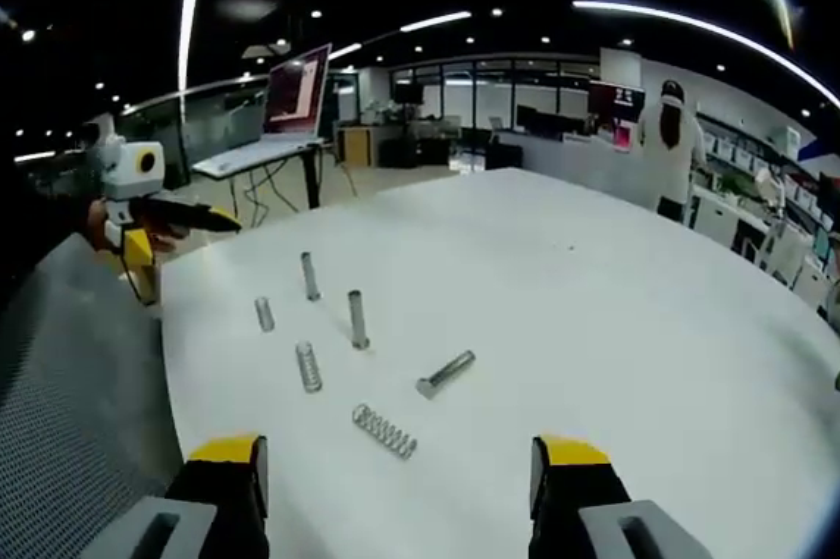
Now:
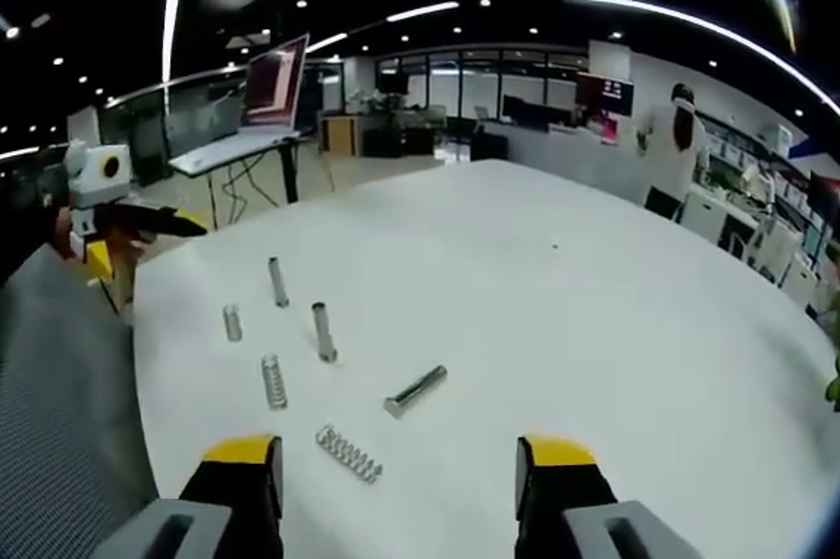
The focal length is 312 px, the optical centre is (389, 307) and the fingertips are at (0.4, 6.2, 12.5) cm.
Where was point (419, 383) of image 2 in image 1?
[449, 366]
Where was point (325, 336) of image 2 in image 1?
[359, 324]
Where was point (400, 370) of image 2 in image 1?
[430, 355]
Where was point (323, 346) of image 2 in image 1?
[357, 334]
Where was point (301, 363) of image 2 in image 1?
[335, 350]
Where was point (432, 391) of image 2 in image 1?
[462, 373]
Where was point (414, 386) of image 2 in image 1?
[445, 369]
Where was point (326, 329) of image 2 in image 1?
[361, 316]
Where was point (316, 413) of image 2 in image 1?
[350, 395]
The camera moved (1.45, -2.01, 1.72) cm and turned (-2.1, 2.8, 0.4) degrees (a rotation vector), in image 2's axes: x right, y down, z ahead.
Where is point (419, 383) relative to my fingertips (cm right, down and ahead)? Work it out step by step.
In image 1: (449, 366)
Lens distortion: small
With the camera's turn undone = (449, 366) rotated by (2.1, -2.8, -0.4) degrees = (433, 353)
Shift in y = 353 - 383 = -30 px
Pixels from centre = 353 - 307 = 46 px
Depth = (focal length × move down - pixels from centre × move ahead) / shift = (312 × (-2.01) - 46 × 1.72) / (-30) = (-627.12 - 79.12) / (-30) = -706.24 / (-30) = 23.5 cm
Right of the camera ≈ 2.3 cm
Down from the camera ≈ 5.9 cm
Offset = (right, down, depth) - fingertips = (2.3, 5.9, 23.5) - (0.4, 6.2, 12.5) = (1.9, -0.3, 11.0) cm
If I closed now, would that point be between the fingertips? no
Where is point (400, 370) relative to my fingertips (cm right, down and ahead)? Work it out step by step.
In image 1: (430, 355)
Lens distortion: small
With the camera's turn undone = (430, 355) rotated by (2.1, -2.8, -0.4) degrees = (415, 343)
Shift in y = 343 - 370 = -27 px
Pixels from centre = 343 - 307 = 36 px
Depth = (focal length × move down - pixels from centre × move ahead) / shift = (312 × (-2.01) - 36 × 1.72) / (-27) = (-627.12 - 61.92) / (-27) = -689.04 / (-27) = 25.5 cm
Right of the camera ≈ 0.9 cm
Down from the camera ≈ 5.3 cm
Offset = (right, down, depth) - fingertips = (0.9, 5.3, 25.5) - (0.4, 6.2, 12.5) = (0.5, -0.9, 13.0) cm
If I closed now, would that point be between the fingertips? no
